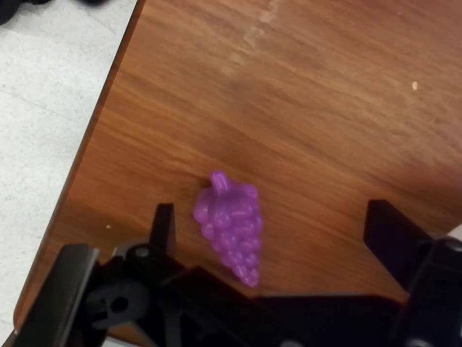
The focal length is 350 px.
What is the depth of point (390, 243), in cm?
14.0
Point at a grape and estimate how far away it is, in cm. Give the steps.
Location: (235, 226)
Opposite edges: (201, 227), (262, 230)
Span in pixels = sqrt((262 - 201)**2 + (230 - 227)**2) = 61 px
Real span ~ 3.7 cm
Distance = focal length * real span / span in pixels = 350 * 3.7 / 61 = 21.2 cm
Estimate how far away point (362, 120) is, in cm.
24.2
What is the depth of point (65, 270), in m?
0.103
